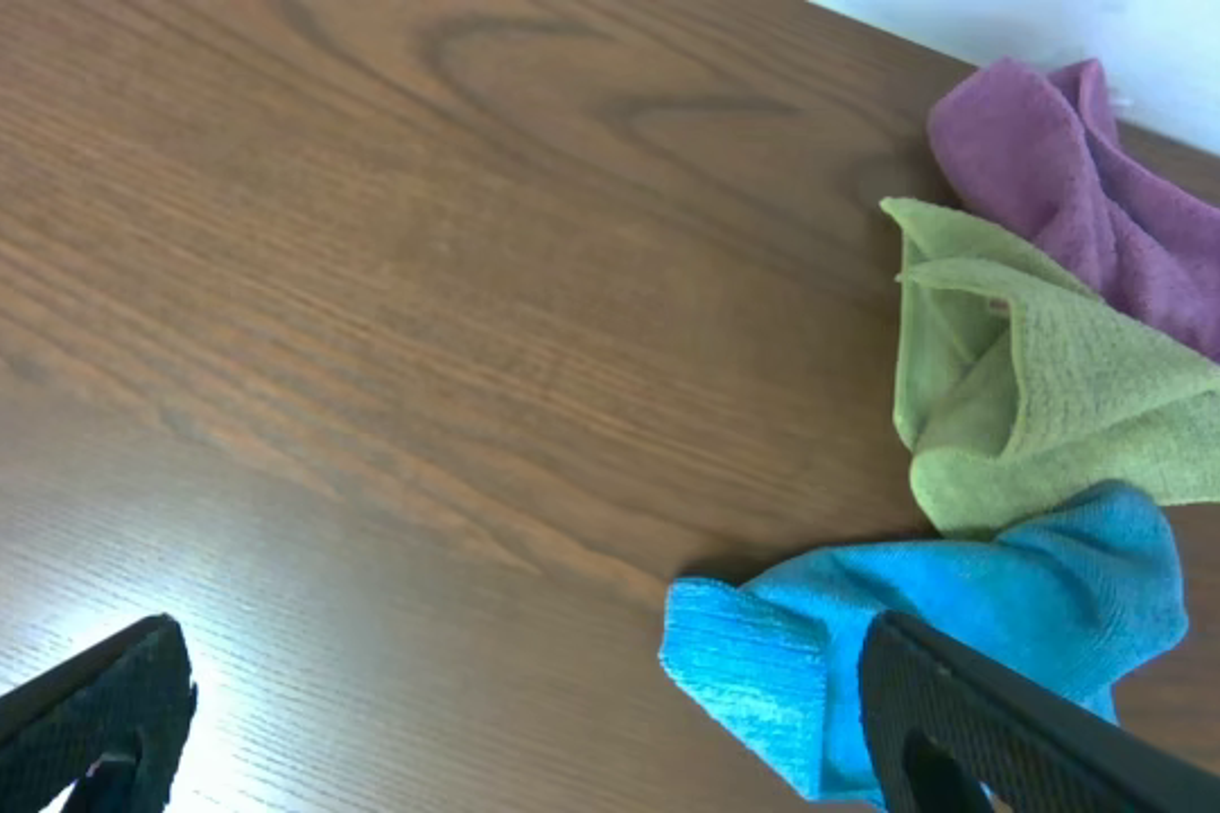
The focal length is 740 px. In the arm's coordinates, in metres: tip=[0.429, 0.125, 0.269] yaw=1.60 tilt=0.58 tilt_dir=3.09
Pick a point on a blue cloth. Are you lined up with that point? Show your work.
Blue cloth: pixel (1058, 597)
Spot straight below the gripper: (484, 556)
Error right in the image: about 0.256 m
Error up in the image: about -0.013 m
Image right, in the arm's axes = (cos(yaw), sin(yaw)) = (cos(1.60), sin(1.60)) = (-0.029, 1.000)
Image up, in the arm's axes = (-sin(yaw), cos(yaw)) = (-1.000, -0.029)
Move = error right * image right + error up * image up = 0.256 * (-0.029, 1.000) + (-0.013) * (-1.000, -0.029) = (0.006, 0.256) m
New position = tip + move = (0.429, 0.125) + (0.006, 0.256) = (0.435, 0.381) m
Distance to move = sqrt(0.006^2 + 0.256^2) = 0.256 m
Lined up (within 0.02 m)? 0.256 >= 0.02, so no
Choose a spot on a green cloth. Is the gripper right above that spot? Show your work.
Green cloth: pixel (1053, 398)
Spot straight below the gripper: (484, 556)
Error right in the image: about 0.233 m
Error up in the image: about 0.070 m
Image right, in the arm's axes = (cos(yaw), sin(yaw)) = (cos(1.60), sin(1.60)) = (-0.029, 1.000)
Image up, in the arm's axes = (-sin(yaw), cos(yaw)) = (-1.000, -0.029)
Move = error right * image right + error up * image up = 0.233 * (-0.029, 1.000) + 0.070 * (-1.000, -0.029) = (-0.077, 0.231) m
New position = tip + move = (0.429, 0.125) + (-0.077, 0.231) = (0.352, 0.356) m
Distance to move = sqrt((-0.077)^2 + 0.231^2) = 0.243 m
Lined up (within 0.02 m)? 0.243 >= 0.02, so no
